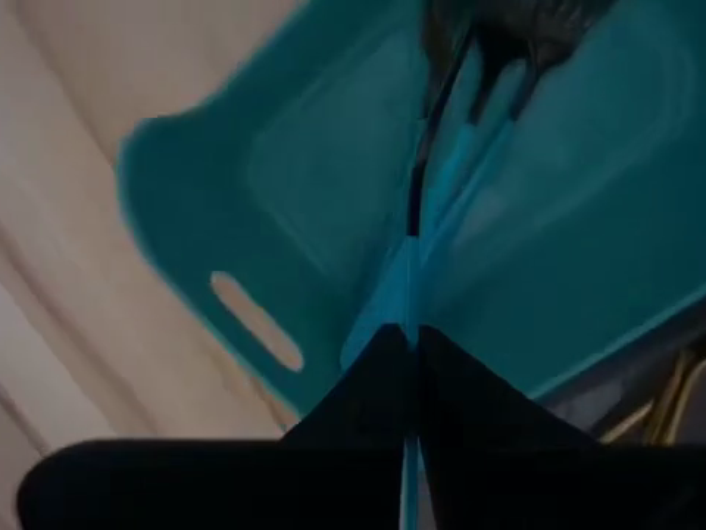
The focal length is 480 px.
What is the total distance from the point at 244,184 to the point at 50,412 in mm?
186

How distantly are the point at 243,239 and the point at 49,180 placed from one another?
0.112m

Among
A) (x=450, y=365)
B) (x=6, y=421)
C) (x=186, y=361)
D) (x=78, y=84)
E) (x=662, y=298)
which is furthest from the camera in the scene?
(x=6, y=421)

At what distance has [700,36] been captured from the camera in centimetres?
17.9

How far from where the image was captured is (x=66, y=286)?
0.252m

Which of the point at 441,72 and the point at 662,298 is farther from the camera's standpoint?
the point at 441,72

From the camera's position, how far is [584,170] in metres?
0.206

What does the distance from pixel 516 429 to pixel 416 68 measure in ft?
0.570

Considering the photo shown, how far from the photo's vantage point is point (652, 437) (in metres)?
0.235

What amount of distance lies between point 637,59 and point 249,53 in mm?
163

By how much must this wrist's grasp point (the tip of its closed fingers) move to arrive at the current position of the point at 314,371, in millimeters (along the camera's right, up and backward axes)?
(-29, -21, -75)

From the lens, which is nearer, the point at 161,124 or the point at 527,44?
the point at 161,124

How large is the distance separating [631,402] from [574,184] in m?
0.115

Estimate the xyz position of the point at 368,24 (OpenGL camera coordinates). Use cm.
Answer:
(0.6, 9.6, -19.0)

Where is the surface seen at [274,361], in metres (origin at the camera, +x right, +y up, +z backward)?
(-0.028, -0.035, -0.173)

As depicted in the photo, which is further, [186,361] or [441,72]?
[186,361]

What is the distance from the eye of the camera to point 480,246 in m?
0.221

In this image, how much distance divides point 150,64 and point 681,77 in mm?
225

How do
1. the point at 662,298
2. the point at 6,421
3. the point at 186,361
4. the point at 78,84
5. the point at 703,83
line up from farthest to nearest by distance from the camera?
1. the point at 6,421
2. the point at 186,361
3. the point at 78,84
4. the point at 703,83
5. the point at 662,298

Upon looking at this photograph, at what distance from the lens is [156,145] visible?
0.158 metres

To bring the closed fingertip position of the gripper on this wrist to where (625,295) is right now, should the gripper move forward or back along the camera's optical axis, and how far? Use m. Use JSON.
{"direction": "forward", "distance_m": 0.055}

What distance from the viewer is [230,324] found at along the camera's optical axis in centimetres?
16.8

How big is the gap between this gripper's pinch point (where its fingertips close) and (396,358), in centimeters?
2.5

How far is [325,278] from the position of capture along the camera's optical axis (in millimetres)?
230

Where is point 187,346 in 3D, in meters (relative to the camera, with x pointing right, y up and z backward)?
(-0.088, -0.044, -0.257)

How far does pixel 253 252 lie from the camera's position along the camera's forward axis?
20.1 centimetres

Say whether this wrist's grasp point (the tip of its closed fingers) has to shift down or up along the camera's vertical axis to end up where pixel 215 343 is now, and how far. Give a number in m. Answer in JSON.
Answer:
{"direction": "down", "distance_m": 0.022}
